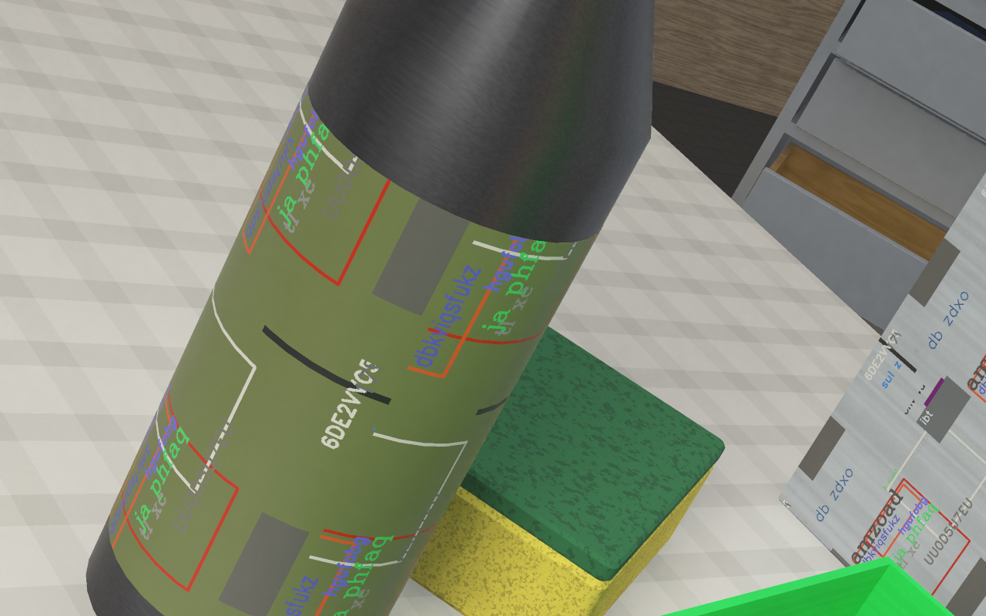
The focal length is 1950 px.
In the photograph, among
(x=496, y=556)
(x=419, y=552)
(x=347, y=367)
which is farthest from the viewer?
(x=496, y=556)

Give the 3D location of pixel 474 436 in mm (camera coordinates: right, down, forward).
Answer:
(-4, 27, 418)

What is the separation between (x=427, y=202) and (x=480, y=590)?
154mm

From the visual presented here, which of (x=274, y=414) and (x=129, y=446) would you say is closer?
(x=274, y=414)

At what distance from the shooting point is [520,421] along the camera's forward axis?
20.77 inches

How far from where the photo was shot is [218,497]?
41.3 centimetres

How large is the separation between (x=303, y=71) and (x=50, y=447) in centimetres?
32.6

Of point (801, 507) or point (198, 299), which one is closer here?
point (198, 299)

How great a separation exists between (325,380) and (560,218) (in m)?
0.058

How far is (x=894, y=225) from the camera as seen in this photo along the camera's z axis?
7.576 feet

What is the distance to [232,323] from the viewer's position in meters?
0.407

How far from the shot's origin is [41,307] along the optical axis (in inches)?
21.30

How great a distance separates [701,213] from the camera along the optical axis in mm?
855

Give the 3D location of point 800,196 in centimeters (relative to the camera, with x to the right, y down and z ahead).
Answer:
(33.4, -12.1, 212.2)

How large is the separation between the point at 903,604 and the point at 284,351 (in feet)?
0.561

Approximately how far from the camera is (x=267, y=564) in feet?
1.362

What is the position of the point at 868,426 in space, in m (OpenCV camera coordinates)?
(0.120, 0.038, 0.623)

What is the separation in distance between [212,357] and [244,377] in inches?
0.46

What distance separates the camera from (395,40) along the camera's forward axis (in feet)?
1.231

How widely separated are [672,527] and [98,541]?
0.187m

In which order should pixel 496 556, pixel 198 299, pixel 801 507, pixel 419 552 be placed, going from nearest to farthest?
pixel 419 552 → pixel 496 556 → pixel 198 299 → pixel 801 507

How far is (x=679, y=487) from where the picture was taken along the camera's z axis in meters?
0.537

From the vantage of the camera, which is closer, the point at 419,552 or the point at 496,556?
the point at 419,552
